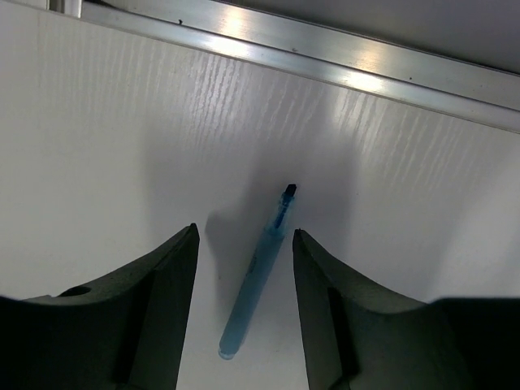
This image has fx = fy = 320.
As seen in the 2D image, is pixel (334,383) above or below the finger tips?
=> Pixel (334,383) appears below the finger tips in the 2D image.
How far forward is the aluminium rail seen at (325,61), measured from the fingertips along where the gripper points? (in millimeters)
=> Something like 57 millimeters.
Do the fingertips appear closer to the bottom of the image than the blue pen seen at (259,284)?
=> No.
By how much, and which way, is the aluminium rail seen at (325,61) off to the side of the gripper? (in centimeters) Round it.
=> Probably 4 centimeters to the right.
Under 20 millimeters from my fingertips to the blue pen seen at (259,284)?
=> no
